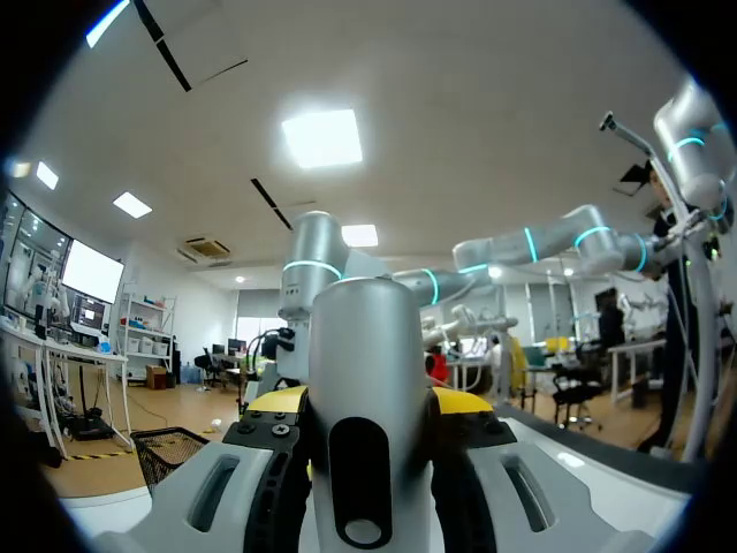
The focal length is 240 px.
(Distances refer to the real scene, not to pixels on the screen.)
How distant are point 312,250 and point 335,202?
2554 millimetres

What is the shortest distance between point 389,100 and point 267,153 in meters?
1.190

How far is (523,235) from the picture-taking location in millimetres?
605

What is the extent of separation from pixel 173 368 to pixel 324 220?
5.111m

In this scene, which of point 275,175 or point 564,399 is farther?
point 275,175

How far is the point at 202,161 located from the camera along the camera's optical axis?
174.5 cm

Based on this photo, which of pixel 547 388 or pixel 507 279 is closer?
pixel 547 388

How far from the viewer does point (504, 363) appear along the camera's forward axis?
6.410 feet

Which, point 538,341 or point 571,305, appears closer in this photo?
point 571,305

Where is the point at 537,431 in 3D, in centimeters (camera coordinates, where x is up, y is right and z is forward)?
(-32.7, 36.3, 38.0)

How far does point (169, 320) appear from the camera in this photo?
3567 millimetres

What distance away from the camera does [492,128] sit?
1.603 meters

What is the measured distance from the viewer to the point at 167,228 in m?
2.716

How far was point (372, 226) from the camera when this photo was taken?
128.31 inches

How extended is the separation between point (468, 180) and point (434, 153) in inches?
21.96

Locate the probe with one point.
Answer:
(366, 381)

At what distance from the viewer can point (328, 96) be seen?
1.388m

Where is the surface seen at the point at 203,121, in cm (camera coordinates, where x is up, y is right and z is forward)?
(138.0, -144.1, 131.7)
